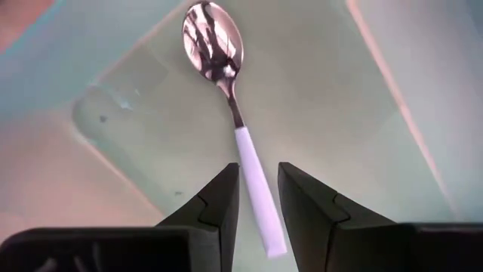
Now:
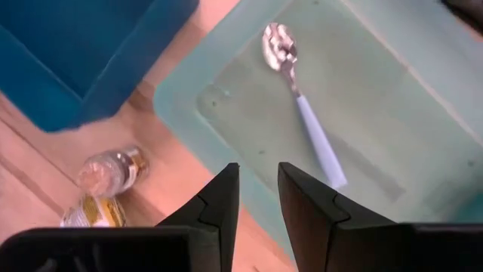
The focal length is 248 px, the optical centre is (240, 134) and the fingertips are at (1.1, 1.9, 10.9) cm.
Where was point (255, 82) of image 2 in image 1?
[173, 92]
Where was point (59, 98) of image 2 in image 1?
out of view
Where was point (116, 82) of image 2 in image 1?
out of view
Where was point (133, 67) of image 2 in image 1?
out of view
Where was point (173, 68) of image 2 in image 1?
[13, 41]
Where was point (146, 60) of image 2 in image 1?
out of view
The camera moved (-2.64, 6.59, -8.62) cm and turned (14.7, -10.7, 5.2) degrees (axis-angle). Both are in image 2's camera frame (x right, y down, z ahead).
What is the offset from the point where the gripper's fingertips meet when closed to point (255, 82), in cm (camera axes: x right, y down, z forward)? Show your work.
In image 1: (173, 92)
Lens distortion: small
With the camera's turn undone = (173, 92) rotated by (-14.7, 10.7, -5.2) degrees = (221, 160)
Shift in y = 160 - 82 = 78 px
Pixels from centre = 160 - 134 = 26 px
Depth = (focal length * move down - pixels from centre * move ahead) / shift = (248 * 6.59 - 26 * (-8.62)) / 78 = (1634.32 - (-224.12)) / 78 = 1858.44 / 78 = 23.8 cm
Right of the camera = (x - centre x) * depth / focal length = (255 - 240) * 23.8 / 248 = 1.4 cm
Down from the camera = (y - centre y) * depth / focal length = (82 - 134) * 23.8 / 248 = -5.0 cm
Offset = (right, down, depth) - fingertips = (1.4, -5.0, 23.8) - (1.1, 1.9, 10.9) = (0.3, -6.9, 12.9) cm
Between the fingers? no
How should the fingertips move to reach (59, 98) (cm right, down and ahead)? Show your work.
In image 1: out of view, so can't triangulate
Depth ≈ 24.0 cm
Right of the camera ≈ -17.9 cm
Down from the camera ≈ -3.6 cm
Offset = (right, down, depth) - fingertips = (-17.9, -3.6, 24.0) - (1.1, 1.9, 10.9) = (-19.0, -5.5, 13.1) cm
Between the fingers? no
